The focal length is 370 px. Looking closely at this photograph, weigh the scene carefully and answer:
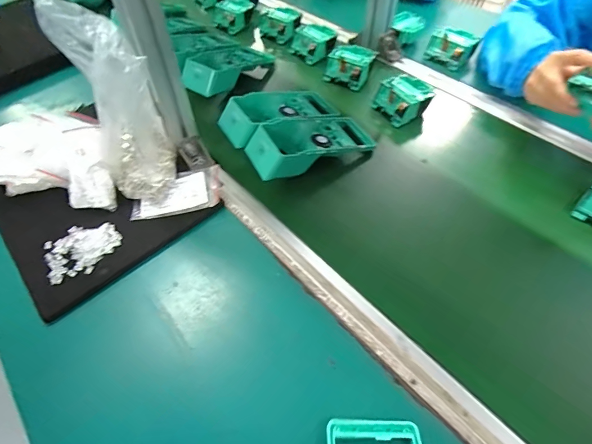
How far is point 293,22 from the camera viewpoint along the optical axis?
2.601ft

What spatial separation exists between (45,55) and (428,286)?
0.876 meters

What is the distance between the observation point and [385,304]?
2.199ft

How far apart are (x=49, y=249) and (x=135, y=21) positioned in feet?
0.979

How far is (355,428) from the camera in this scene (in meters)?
0.337

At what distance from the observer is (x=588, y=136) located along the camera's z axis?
535 mm

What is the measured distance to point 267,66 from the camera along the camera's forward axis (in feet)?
2.507

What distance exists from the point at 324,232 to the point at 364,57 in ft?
1.112

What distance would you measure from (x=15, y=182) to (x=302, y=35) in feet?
1.866

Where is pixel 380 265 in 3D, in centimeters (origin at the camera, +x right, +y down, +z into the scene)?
(14.8, 7.8, 65.8)

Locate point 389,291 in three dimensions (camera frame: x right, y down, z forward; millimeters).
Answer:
(167, 125, 667)

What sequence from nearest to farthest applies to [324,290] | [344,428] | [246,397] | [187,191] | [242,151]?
[344,428] < [324,290] < [187,191] < [242,151] < [246,397]

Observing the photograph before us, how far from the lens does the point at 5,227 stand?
52.5 centimetres

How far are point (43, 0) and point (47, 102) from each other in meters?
0.390

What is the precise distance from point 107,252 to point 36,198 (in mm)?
177

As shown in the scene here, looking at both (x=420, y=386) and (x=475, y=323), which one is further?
(x=475, y=323)

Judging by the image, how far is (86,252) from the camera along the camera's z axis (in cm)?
45.7

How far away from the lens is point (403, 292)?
667 millimetres

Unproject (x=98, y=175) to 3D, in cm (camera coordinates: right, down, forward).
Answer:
(-26.4, -6.2, 48.5)

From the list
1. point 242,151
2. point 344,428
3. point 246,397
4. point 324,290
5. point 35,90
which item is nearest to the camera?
point 344,428

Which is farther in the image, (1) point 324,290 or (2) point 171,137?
(2) point 171,137

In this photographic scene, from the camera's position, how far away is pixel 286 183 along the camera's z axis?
1.745 ft

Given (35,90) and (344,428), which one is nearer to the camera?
(344,428)
